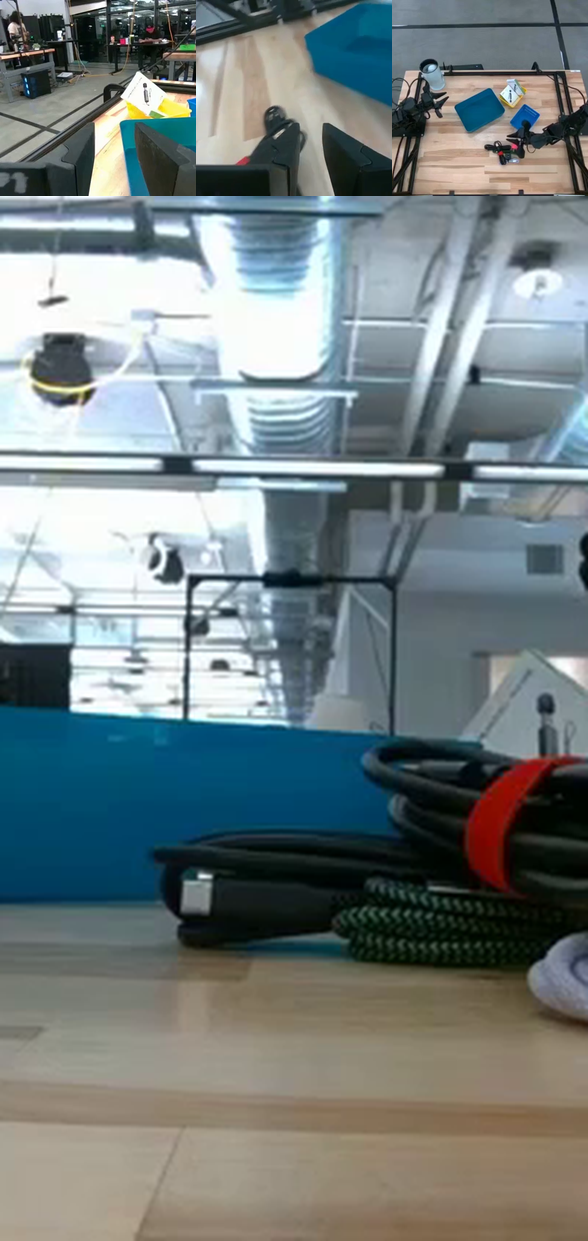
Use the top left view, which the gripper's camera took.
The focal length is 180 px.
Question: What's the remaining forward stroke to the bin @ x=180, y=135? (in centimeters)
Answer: The bin @ x=180, y=135 is 24 cm ahead.

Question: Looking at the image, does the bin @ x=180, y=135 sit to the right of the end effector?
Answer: Yes.

